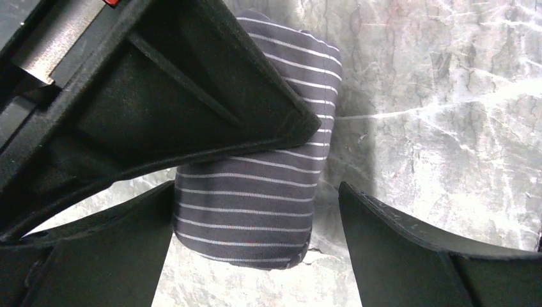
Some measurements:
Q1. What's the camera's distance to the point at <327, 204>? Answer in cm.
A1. 15.6 centimeters.

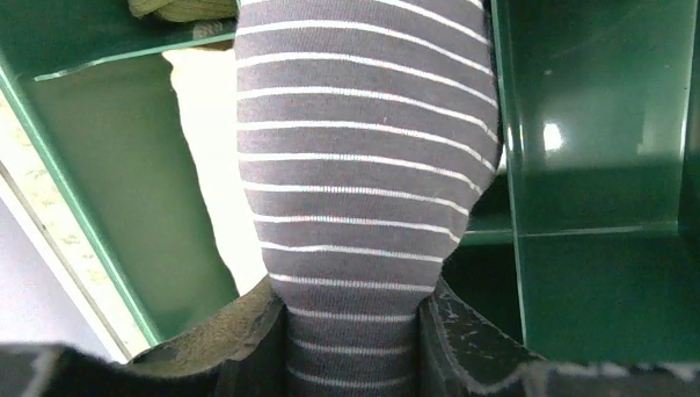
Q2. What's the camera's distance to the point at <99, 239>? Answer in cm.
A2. 18.4 centimeters.

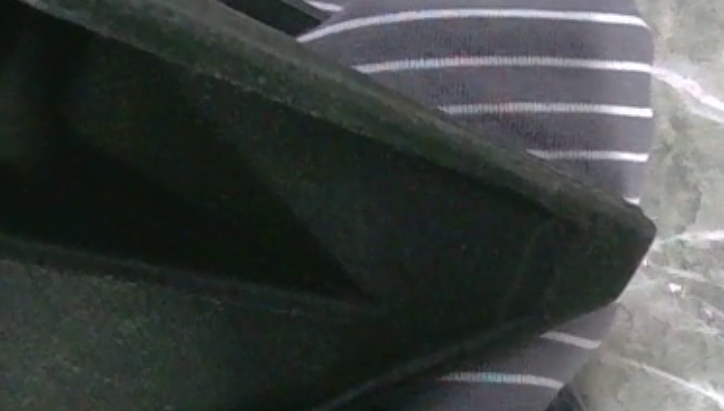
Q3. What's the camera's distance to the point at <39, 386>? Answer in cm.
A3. 8.9 centimeters.

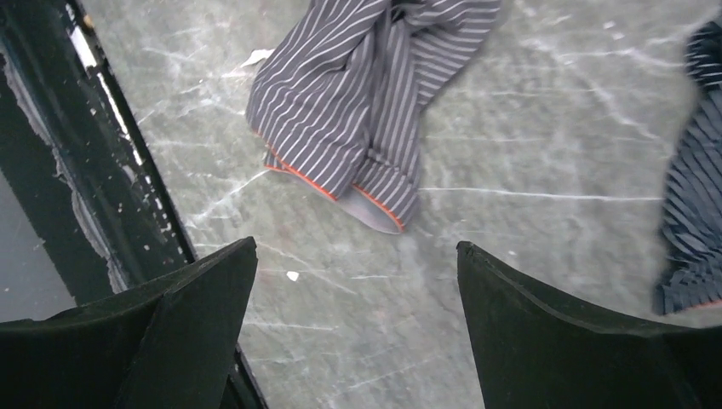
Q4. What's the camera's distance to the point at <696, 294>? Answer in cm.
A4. 28.8 centimeters.

